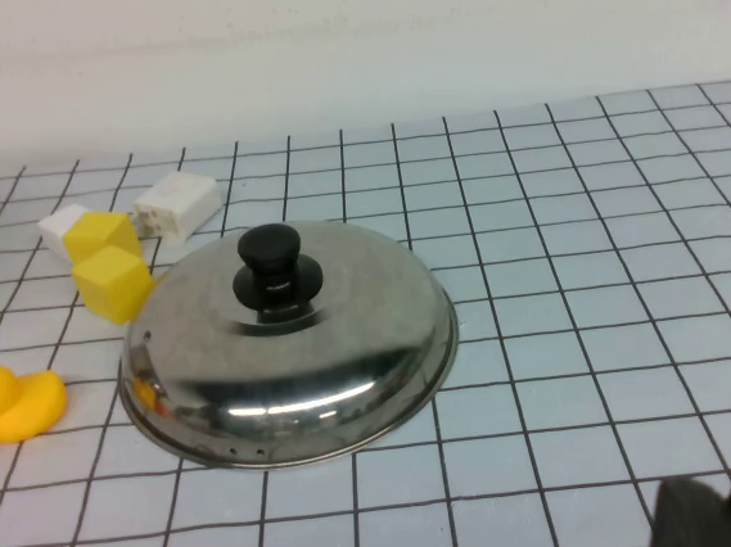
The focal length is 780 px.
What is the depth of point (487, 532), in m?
0.392
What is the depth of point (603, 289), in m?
0.532
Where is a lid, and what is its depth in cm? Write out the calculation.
Pixel: (288, 343)
Edge pixels: (125, 344), (456, 344)
Span in pixels = 456 - 125 = 331 px
Physical span ≈ 20.3 cm
Distance from the camera = focal length · physical span / span in pixels = 780 · 20.3 / 331 = 47.8 cm
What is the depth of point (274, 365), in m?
0.436
